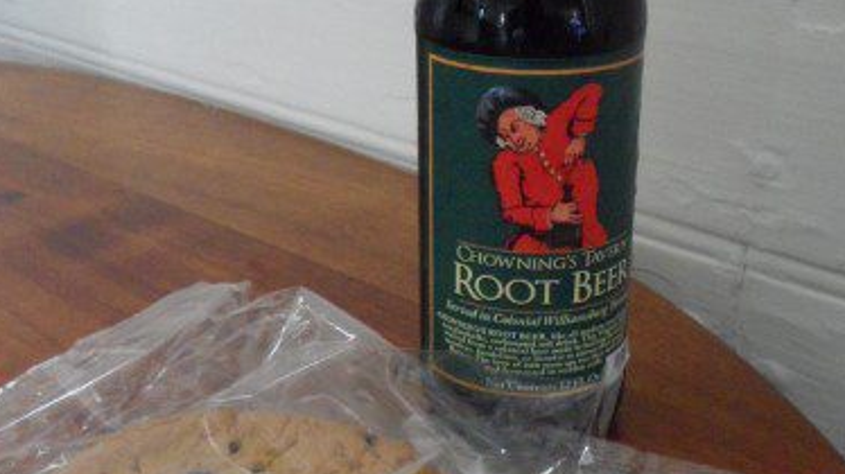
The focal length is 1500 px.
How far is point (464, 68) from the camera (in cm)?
38.7
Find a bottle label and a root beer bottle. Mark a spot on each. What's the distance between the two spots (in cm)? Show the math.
Bottle label: pixel (529, 217), depth ≈ 39.5 cm
Root beer bottle: pixel (532, 14), depth ≈ 38.6 cm
Gap across the image ≈ 5.2 cm
Depth gap = 39.5 - 38.6 = 0.9 cm
Total distance = √(gap across the image² + depth gap²) = √(5.2² + 0.9²) = 5.3 cm
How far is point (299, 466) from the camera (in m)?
0.395
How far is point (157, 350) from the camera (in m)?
0.457
